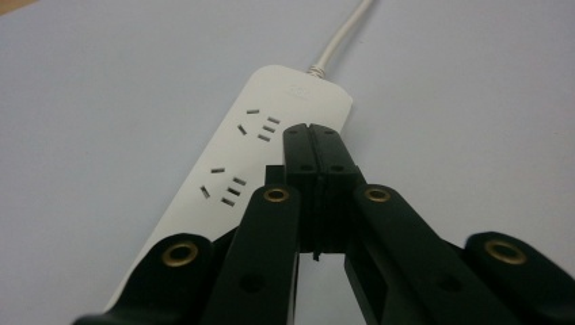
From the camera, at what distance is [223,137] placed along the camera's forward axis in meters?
0.17

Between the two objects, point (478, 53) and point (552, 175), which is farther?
point (478, 53)

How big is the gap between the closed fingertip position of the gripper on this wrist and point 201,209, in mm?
76

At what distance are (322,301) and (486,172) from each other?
133 millimetres

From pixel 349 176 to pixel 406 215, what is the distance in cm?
2.0

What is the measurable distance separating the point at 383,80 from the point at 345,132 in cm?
5.4

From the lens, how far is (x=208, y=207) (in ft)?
0.52

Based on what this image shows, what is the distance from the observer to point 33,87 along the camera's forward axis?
24.1cm

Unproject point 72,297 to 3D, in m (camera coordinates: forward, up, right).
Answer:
(0.173, -0.080, -0.127)

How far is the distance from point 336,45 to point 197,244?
0.635 ft

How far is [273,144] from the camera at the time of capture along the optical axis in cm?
17.1

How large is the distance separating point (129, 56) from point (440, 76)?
0.828ft

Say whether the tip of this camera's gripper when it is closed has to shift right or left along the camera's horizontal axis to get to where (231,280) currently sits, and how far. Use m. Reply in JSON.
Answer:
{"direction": "left", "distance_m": 0.020}

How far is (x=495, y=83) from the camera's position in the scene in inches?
8.49

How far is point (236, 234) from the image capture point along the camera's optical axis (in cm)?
6.4

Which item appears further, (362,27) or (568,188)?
(362,27)

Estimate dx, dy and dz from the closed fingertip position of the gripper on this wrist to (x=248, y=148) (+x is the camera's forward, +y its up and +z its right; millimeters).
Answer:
(60, 10, -32)

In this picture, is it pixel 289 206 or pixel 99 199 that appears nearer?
pixel 289 206

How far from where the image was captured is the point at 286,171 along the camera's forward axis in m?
0.09

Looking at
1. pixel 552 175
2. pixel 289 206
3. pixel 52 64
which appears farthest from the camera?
pixel 52 64

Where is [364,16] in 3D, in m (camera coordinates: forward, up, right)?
(0.250, 0.125, 0.065)

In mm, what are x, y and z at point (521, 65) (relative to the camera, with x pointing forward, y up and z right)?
(221, 74, 177)

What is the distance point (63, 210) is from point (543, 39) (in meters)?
0.38

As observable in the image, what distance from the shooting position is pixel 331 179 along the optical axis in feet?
0.28

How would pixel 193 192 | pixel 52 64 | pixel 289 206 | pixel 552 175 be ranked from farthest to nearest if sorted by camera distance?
pixel 52 64 → pixel 552 175 → pixel 193 192 → pixel 289 206

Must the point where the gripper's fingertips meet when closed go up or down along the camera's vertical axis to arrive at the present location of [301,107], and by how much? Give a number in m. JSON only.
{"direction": "up", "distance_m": 0.036}

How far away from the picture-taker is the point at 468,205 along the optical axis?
0.594ft
